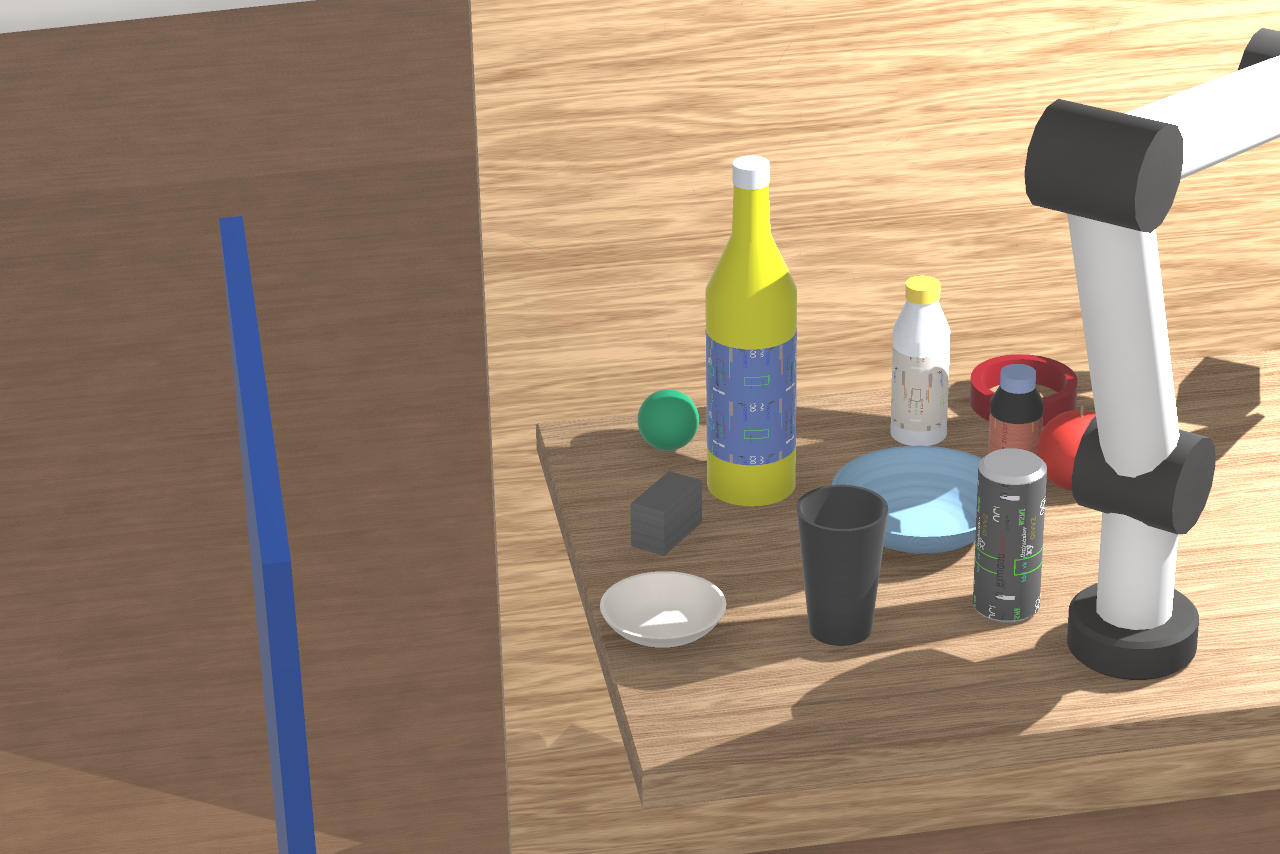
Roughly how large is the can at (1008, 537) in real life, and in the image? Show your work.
True span ≈ 14.1 cm
Edge pixels: (1005, 622), (1013, 448)
Span in pixels = √((1013 − 1005)² + (622 − 448)²) = 174 px
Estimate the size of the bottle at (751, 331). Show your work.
True span ≈ 30.7 cm
Edge pixels: (751, 155), (751, 505)
Span in pixels = 505 − 155 = 350 px
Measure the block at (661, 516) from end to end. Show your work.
True span ≈ 7.9 cm
Edge pixels: (631, 544), (701, 481)
Span in pixels = √((701 − 631)² + (544 − 481)²) = 94 px
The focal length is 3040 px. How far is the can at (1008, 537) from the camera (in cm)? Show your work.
Depth = focal length × true span / span in pixels = 3040 × 14.1 / 174 = 246.3 cm
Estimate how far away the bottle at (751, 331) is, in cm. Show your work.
Depth = focal length × true span / span in pixels = 3040 × 30.7 / 350 = 266.7 cm
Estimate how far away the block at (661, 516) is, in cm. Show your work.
Depth = focal length × true span / span in pixels = 3040 × 7.9 / 94 = 255.5 cm
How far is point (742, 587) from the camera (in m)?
2.465
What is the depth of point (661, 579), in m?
2.441
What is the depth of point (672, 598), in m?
2.437
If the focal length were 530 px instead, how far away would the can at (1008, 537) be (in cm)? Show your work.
Depth = focal length × true span / span in pixels = 530 × 14.1 / 174 = 42.9 cm
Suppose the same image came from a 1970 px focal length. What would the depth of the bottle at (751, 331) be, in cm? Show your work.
Depth = focal length × true span / span in pixels = 1970 × 30.7 / 350 = 172.8 cm
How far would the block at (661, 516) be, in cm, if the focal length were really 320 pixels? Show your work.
Depth = focal length × true span / span in pixels = 320 × 7.9 / 94 = 26.9 cm
